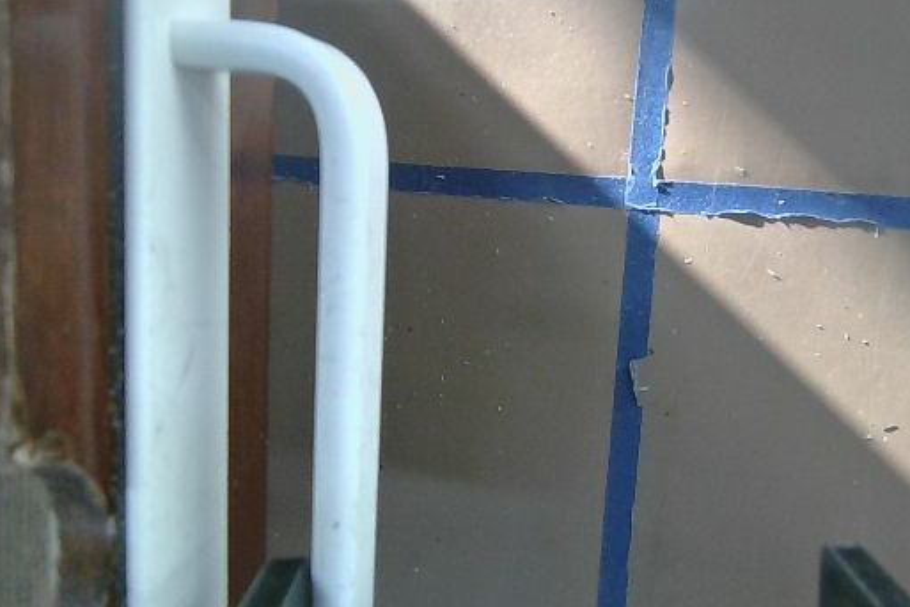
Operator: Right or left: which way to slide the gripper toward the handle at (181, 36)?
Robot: left
